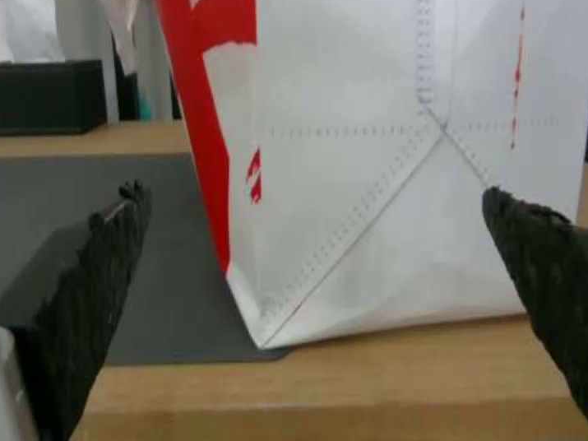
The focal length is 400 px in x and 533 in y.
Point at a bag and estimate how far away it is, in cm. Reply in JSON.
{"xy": [381, 109], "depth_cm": 20.1}
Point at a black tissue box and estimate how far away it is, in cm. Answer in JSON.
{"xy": [32, 95], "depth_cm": 70.2}
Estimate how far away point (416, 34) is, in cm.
19.7
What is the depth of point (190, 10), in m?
0.212
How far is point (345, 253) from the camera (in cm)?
21.2
